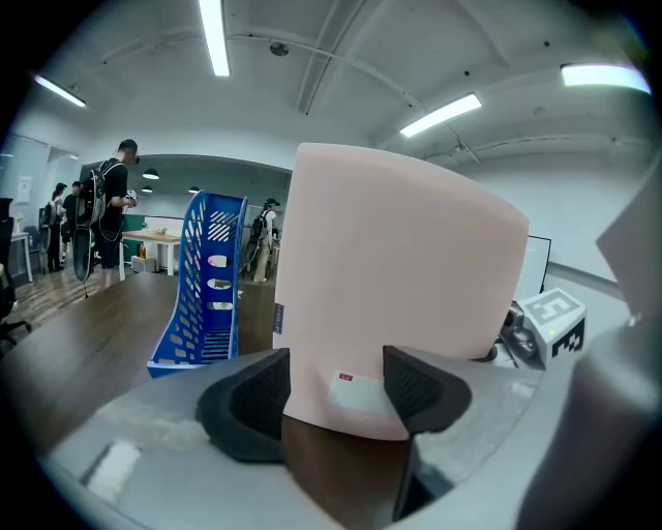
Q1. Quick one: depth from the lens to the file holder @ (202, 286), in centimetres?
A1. roughly 25.4 cm

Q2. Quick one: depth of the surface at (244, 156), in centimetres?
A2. roughly 206.8 cm

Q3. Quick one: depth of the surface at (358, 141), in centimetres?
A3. roughly 263.2 cm

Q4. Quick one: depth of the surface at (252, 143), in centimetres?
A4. roughly 204.8 cm

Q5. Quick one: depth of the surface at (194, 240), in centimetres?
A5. roughly 21.5 cm

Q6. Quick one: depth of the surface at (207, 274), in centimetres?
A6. roughly 26.1 cm

